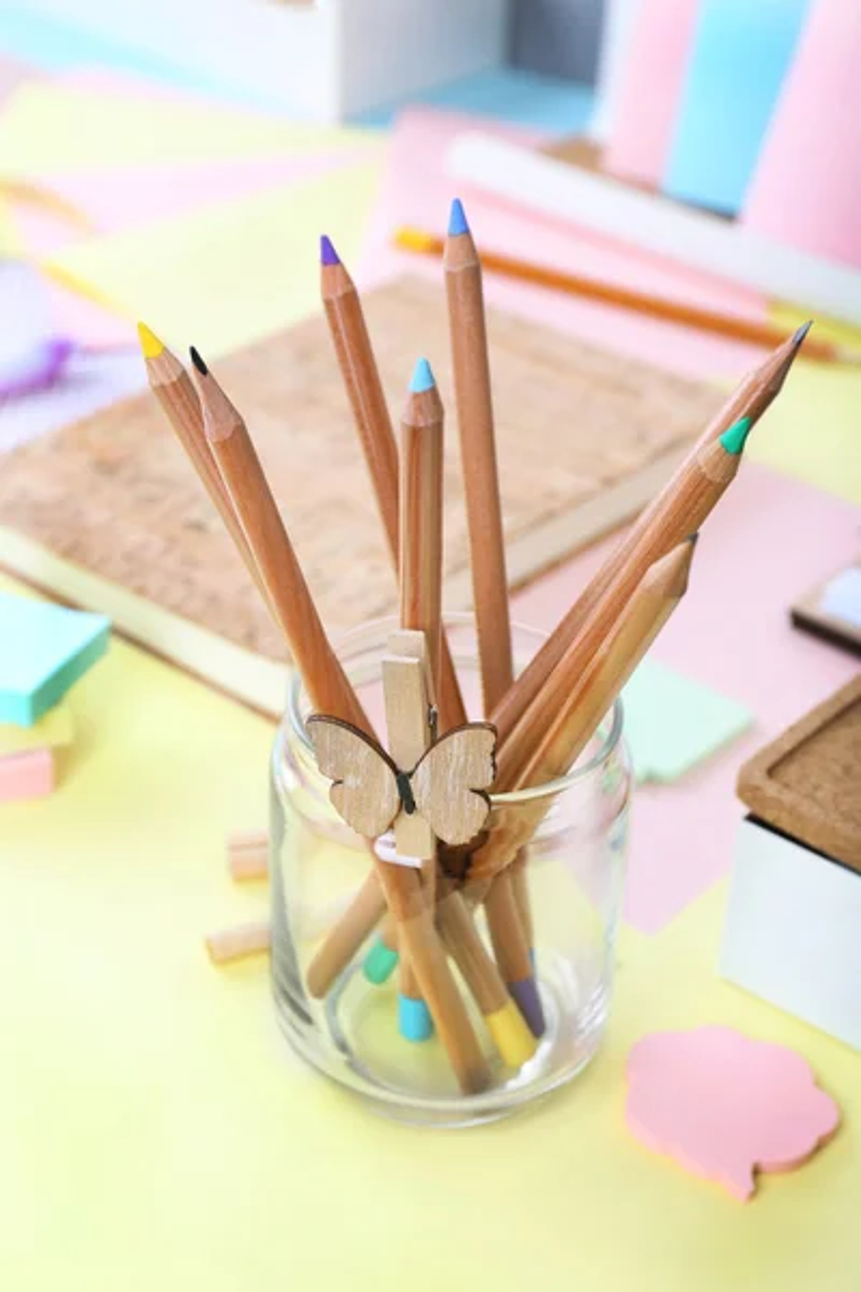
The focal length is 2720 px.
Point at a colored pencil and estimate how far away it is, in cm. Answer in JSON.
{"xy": [334, 700], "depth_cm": 56.5}
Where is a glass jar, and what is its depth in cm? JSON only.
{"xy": [351, 905], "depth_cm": 60.4}
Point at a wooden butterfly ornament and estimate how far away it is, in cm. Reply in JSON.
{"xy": [410, 789], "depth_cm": 54.5}
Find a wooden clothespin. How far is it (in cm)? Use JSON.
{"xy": [410, 731], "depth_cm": 54.0}
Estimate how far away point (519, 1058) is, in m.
0.614
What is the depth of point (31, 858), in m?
0.688
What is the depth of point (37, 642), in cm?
71.7
